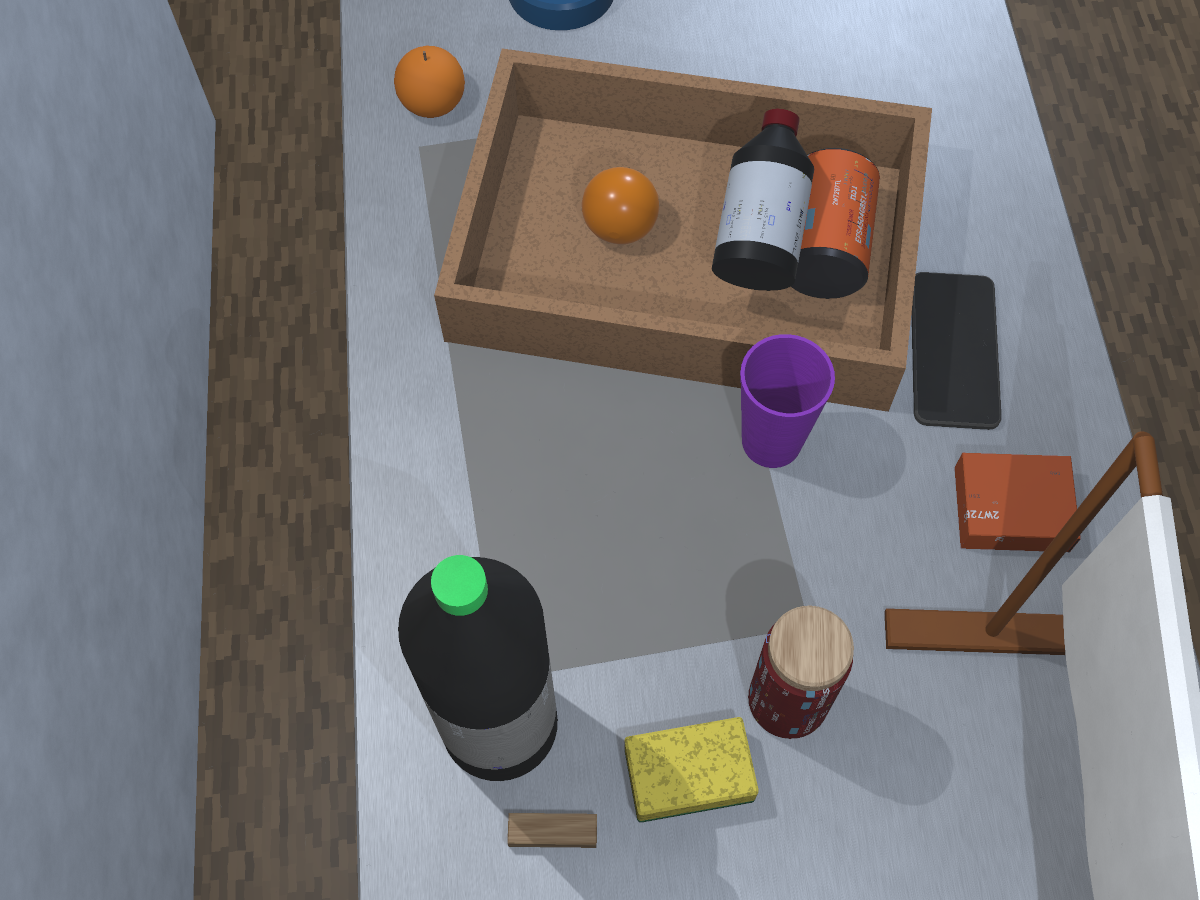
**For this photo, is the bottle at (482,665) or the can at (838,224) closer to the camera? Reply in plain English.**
In this photo, of the bottle at (482,665) and the can at (838,224), the one closer to the camera is the bottle.

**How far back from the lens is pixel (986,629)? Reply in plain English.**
The camera depth at pixel (986,629) is 105.5 centimetres.

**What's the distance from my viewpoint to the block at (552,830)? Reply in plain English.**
The distance between the camera and the block at (552,830) comes out to 99.3 centimetres.

